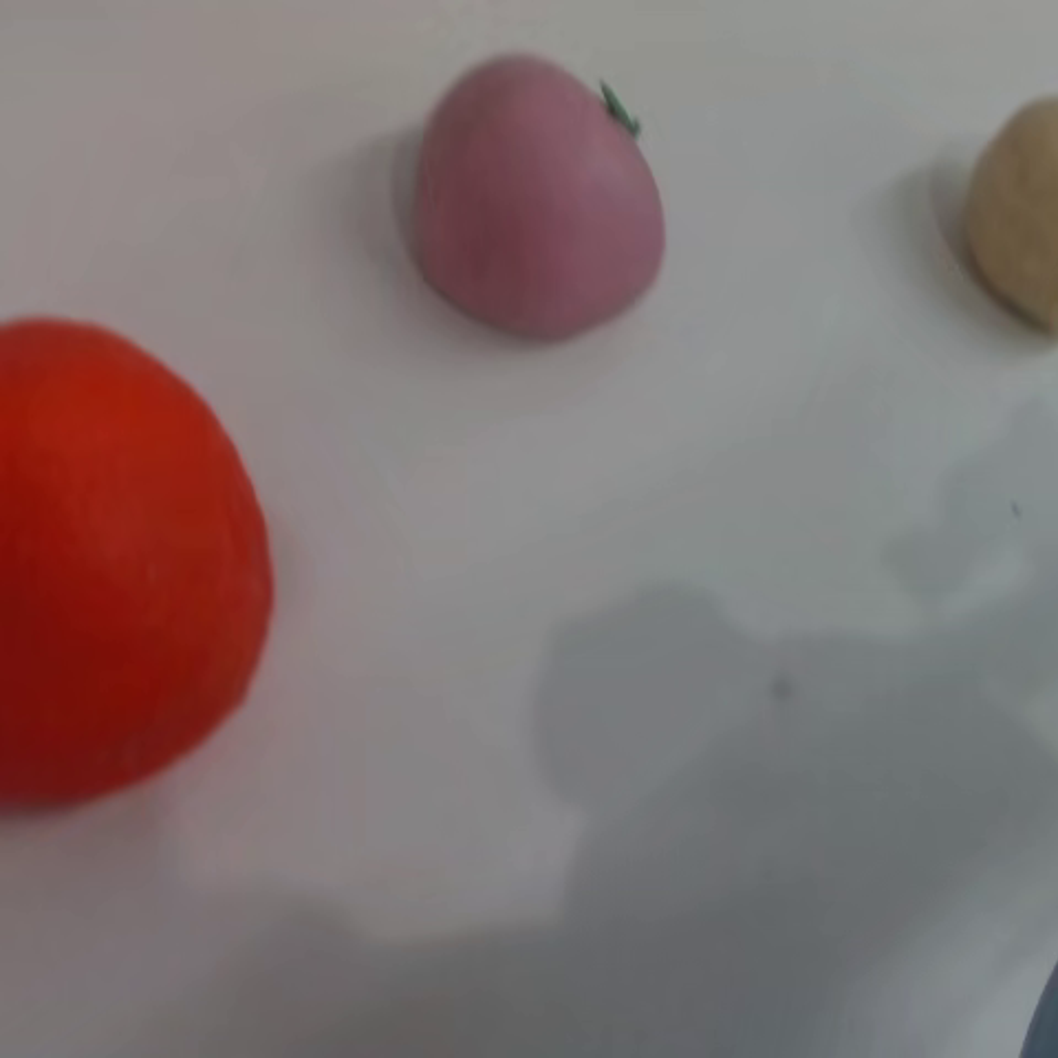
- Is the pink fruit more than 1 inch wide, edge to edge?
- yep
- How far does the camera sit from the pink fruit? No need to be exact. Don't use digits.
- twelve inches
